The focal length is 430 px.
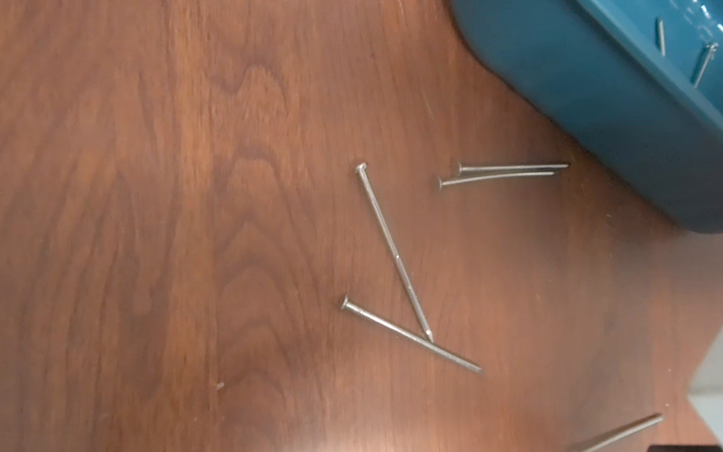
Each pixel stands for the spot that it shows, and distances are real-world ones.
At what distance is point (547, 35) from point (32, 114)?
7.14 inches

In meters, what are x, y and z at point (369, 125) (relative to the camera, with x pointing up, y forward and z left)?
(0.038, 0.186, -0.004)

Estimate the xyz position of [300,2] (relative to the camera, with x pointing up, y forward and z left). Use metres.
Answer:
(0.082, 0.183, 0.024)

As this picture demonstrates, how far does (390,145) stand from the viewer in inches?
7.39

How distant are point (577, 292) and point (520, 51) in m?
0.113

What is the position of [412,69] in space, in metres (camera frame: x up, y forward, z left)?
(0.064, 0.198, -0.023)

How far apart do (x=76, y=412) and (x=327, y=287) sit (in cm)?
8.8

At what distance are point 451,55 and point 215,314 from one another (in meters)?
0.149

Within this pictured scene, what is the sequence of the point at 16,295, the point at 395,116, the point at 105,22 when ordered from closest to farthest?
the point at 16,295 < the point at 105,22 < the point at 395,116

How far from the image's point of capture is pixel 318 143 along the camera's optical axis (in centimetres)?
17.6

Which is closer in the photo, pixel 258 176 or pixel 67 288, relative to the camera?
pixel 67 288

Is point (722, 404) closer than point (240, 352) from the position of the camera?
Yes

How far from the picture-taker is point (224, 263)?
155mm

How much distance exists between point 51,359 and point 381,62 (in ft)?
0.514

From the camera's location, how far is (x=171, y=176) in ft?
0.503

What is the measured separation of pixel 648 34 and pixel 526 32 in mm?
139

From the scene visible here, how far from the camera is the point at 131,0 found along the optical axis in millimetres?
159

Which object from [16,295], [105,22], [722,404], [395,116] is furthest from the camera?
[395,116]

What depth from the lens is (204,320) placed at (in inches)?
5.86

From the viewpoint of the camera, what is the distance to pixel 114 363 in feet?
0.450

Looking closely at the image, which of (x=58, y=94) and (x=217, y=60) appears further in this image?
(x=217, y=60)

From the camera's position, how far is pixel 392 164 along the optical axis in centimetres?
18.7

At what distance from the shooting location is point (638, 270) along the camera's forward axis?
233 millimetres
